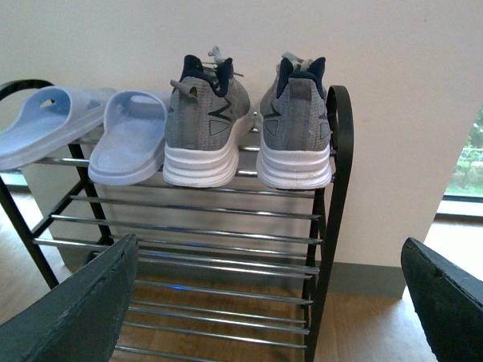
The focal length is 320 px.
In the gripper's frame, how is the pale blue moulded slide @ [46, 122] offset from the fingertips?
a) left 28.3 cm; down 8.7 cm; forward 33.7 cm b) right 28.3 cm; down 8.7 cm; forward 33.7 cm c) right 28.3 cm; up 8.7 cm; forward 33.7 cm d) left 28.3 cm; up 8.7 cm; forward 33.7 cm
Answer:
a
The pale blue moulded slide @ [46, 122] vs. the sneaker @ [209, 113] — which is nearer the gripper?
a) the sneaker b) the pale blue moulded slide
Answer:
a
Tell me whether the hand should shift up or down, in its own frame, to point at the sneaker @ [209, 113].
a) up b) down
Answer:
b
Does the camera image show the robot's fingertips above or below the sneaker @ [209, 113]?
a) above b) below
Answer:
b
